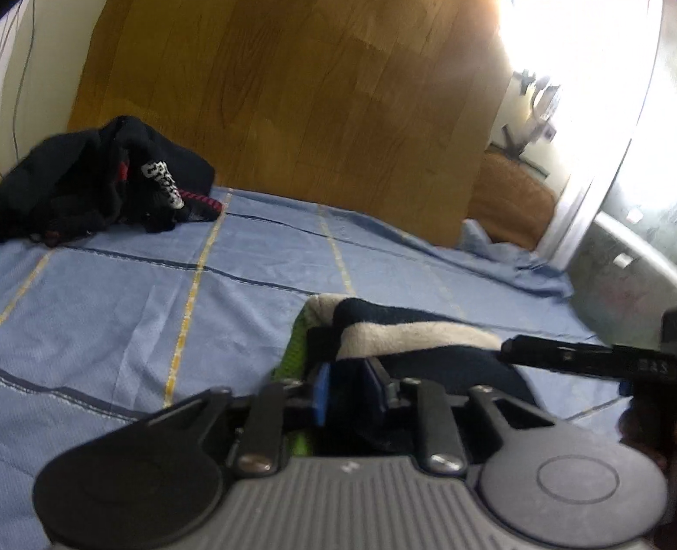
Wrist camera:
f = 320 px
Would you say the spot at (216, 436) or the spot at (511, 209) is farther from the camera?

the spot at (511, 209)

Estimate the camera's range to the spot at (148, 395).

154 mm

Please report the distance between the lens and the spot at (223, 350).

206 mm

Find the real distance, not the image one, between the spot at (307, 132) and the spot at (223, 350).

390 mm

